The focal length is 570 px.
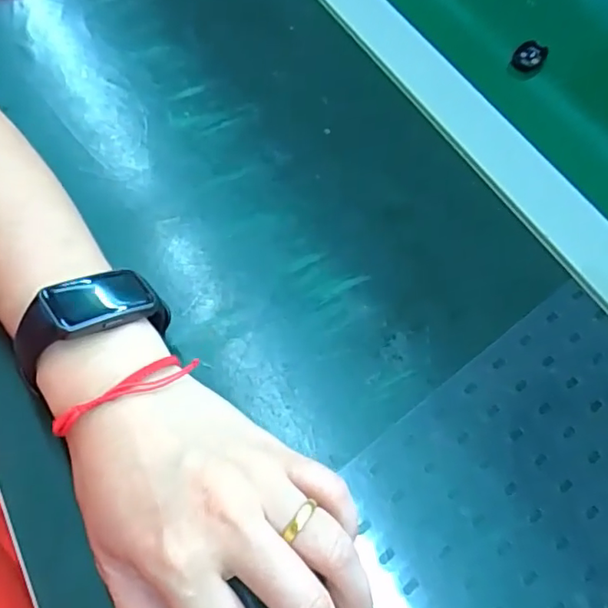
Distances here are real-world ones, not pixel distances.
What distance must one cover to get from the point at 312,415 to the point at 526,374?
0.110 meters

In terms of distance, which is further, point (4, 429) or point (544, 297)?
point (544, 297)

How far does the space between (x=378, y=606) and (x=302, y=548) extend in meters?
0.060

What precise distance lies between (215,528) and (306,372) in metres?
0.102

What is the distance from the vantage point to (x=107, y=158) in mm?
341

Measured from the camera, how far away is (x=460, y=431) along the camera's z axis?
0.268 metres

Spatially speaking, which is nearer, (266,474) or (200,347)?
(266,474)

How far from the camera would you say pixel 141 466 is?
0.204 metres

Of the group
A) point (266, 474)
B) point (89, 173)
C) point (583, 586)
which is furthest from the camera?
point (89, 173)

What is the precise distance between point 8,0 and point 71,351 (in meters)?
0.333

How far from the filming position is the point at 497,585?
0.788 feet

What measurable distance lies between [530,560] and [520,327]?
11.2cm

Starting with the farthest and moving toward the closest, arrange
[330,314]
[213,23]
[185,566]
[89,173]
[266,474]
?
1. [213,23]
2. [89,173]
3. [330,314]
4. [266,474]
5. [185,566]

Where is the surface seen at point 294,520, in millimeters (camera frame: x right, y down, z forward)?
(-3, 78, 206)

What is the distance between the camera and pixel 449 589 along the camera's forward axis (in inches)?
9.41

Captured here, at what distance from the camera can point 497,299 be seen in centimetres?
30.4

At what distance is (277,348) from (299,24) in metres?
0.251

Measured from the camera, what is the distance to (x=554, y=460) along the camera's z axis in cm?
26.4

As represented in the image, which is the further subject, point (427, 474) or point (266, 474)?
point (427, 474)

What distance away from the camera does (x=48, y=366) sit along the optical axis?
0.740ft

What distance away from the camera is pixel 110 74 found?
15.01 inches

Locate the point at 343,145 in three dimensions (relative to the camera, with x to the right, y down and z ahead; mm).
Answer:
(25, -99, 354)

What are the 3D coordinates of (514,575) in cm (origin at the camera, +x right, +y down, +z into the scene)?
(9.0, 11.6, 24.2)
